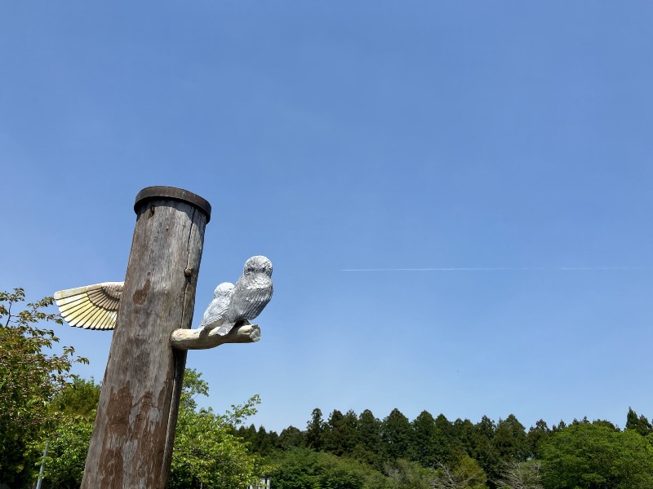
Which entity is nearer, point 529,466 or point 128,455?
point 128,455

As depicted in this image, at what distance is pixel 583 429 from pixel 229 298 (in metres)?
42.7

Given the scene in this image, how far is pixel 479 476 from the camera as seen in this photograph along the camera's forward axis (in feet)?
157

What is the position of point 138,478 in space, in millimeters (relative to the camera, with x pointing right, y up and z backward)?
(-846, -1055, -2305)

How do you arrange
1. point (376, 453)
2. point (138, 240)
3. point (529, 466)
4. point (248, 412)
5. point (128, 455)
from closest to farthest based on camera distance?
point (128, 455), point (138, 240), point (248, 412), point (529, 466), point (376, 453)

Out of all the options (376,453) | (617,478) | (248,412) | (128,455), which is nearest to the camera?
(128,455)

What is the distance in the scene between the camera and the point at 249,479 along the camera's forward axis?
53.4ft

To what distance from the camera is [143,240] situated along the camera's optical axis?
2.75 metres

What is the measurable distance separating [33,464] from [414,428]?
54.5m

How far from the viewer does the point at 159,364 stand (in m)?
2.51

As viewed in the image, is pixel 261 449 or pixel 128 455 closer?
pixel 128 455

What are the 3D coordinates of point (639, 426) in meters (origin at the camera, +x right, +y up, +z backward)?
(32.31, -18.83, -52.91)

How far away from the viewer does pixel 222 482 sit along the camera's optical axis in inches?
628

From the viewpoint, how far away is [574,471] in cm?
3672

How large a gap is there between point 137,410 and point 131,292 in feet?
1.99

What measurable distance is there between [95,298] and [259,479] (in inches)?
644

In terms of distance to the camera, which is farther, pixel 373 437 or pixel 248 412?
pixel 373 437

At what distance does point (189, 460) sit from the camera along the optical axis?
14242 mm

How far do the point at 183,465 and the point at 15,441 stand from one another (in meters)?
4.82

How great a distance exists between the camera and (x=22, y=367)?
10562 mm

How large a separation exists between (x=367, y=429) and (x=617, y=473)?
32085mm

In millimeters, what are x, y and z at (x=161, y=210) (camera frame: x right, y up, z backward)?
(-898, 184, -2785)

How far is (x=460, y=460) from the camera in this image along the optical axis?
168 ft
